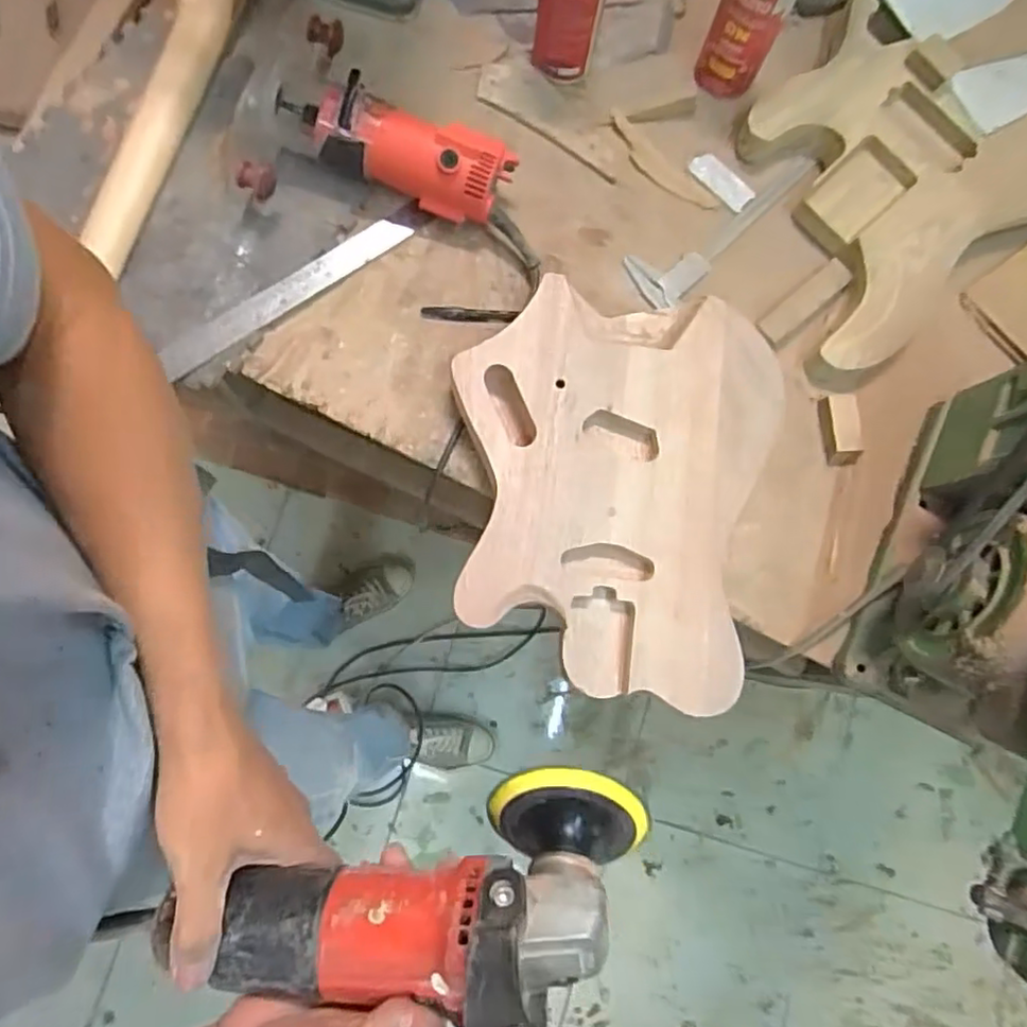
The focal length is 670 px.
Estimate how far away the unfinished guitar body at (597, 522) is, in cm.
60.9
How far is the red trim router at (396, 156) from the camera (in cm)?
64.5
